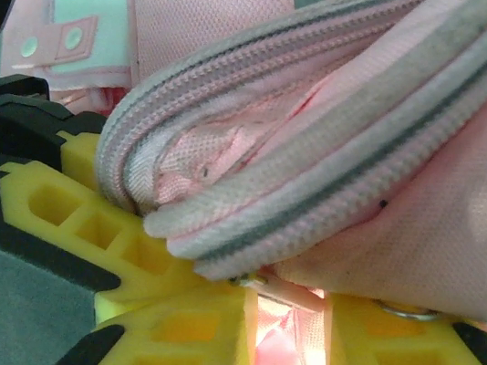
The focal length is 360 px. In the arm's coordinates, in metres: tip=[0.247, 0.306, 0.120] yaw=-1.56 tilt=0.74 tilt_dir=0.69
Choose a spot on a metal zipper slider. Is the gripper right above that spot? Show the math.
Metal zipper slider: at (285, 293)
Going straight down, the gripper lands at: (292, 282)
Gap right in the image ≈ 0.006 m
Gap up in the image ≈ 0.002 m
Image right, in the arm's axes = (cos(yaw), sin(yaw)) = (cos(-1.56), sin(-1.56)) = (0.011, -1.000)
Image up, in the arm's axes = (-sin(yaw), cos(yaw)) = (1.000, 0.011)
Move = gap right × image right + gap up × image up = 0.006 × (0.011, -1.000) + 0.002 × (1.000, 0.011) = (0.002, -0.006) m
Target = tip + move = (0.247, 0.306) + (0.002, -0.006) = (0.249, 0.300) m
Distance to move = √(0.002² + (-0.006)²) = 0.006 m
Lined up (within 0.02 m)? 0.006 < 0.02, so yes
